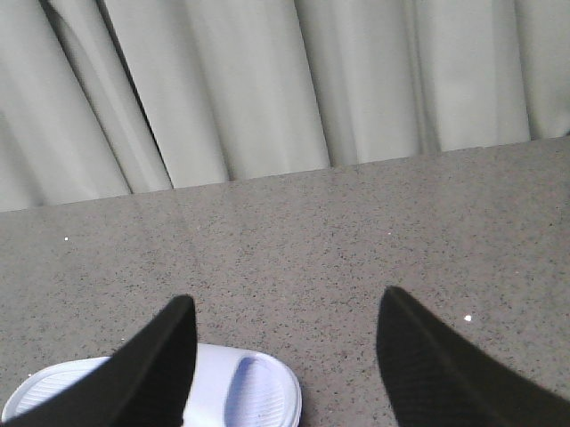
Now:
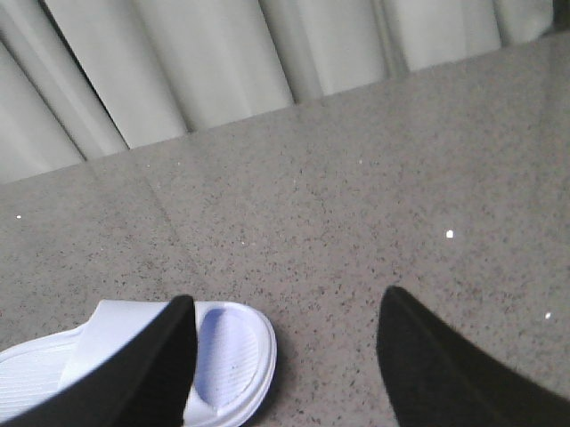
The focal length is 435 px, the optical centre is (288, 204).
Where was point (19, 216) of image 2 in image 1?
[66, 238]
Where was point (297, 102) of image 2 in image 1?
[333, 166]
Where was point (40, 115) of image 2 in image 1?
[99, 148]
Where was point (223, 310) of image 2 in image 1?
[253, 360]
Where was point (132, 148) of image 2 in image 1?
[176, 188]
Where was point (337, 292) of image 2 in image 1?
[359, 358]
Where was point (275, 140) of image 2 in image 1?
[310, 199]
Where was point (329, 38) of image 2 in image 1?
[371, 113]
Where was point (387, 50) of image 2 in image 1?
[423, 129]
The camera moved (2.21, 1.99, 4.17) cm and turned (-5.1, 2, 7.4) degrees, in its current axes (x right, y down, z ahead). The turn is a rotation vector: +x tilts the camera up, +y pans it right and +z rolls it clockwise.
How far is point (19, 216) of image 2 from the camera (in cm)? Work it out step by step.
Match in image 1: (66, 238)
Lens distortion: small
With the camera's turn undone = (66, 238) rotated by (5.1, -2, -7.4) degrees = (52, 229)
Shift in x = 52 − 19 = 33 px
Pixels from centre = 52 − 288 = -236 px
Depth = (focal length × move right − pixels from centre × move ahead) ÷ shift = (435 × 2.21 − (-236) × 4.17) ÷ 33 = (961.35 − (-984.12)) ÷ 33 = 1945.47 ÷ 33 = 59.0 cm
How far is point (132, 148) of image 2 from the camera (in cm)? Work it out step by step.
Match in image 1: (176, 188)
Lens distortion: small
With the camera's turn undone = (176, 188) rotated by (5.1, -2, -7.4) degrees = (155, 165)
Shift in x = 155 − 132 = 23 px
Pixels from centre = 155 − 288 = -133 px
Depth = (focal length × move right − pixels from centre × move ahead) ÷ shift = (435 × 2.21 − (-133) × 4.17) ÷ 23 = (961.35 − (-554.61)) ÷ 23 = 1515.96 ÷ 23 = 65.9 cm
